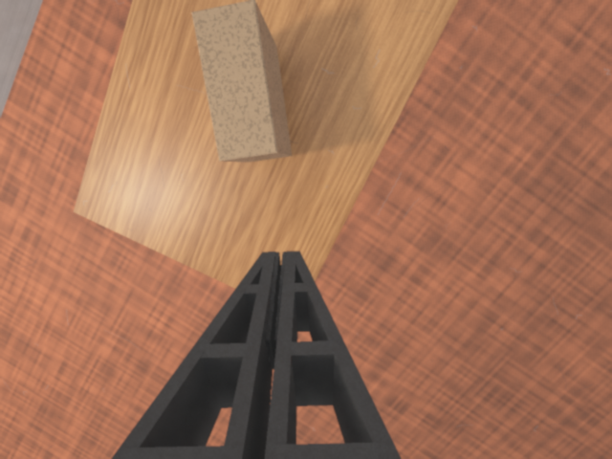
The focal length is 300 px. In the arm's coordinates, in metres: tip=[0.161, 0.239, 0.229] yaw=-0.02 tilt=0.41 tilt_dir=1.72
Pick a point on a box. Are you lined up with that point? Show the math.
Box: pixel (242, 83)
Going straight down, the gripper lands at: (310, 209)
Error right in the picture ≈ -0.029 m
Error up in the picture ≈ 0.077 m
Picture right, in the arm's axes = (cos(yaw), sin(yaw)) = (cos(-0.02), sin(-0.02)) = (1.000, -0.020)
Picture up, in the arm's axes = (-sin(yaw), cos(yaw)) = (0.020, 1.000)
Move = error right × picture right + error up × picture up = -0.029 × (1.000, -0.020) + 0.077 × (0.020, 1.000) = (-0.027, 0.078) m
Goal = tip + move = (0.161, 0.239) + (-0.027, 0.078) = (0.134, 0.317) m
Distance to move = √((-0.027)² + 0.078²) = 0.083 m
Lined up (within 0.02 m)? 0.083 ≥ 0.02, so no
